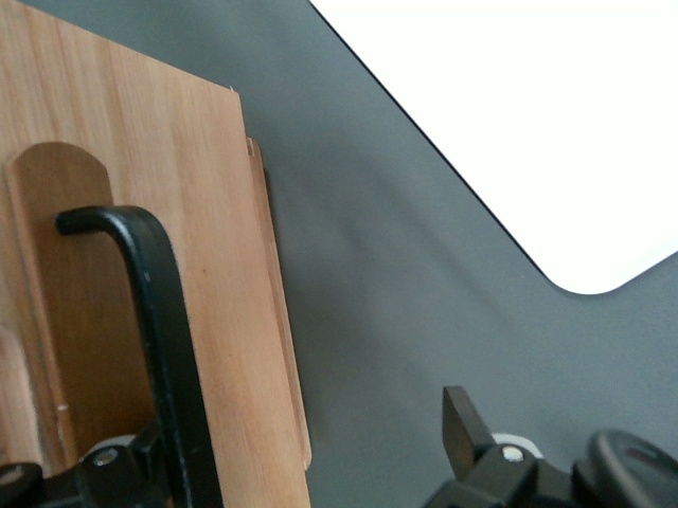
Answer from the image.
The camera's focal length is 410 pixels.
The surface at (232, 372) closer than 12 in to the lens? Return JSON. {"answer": true}
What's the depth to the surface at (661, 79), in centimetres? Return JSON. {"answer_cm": 28.3}
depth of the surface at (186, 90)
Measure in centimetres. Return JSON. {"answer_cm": 18.2}
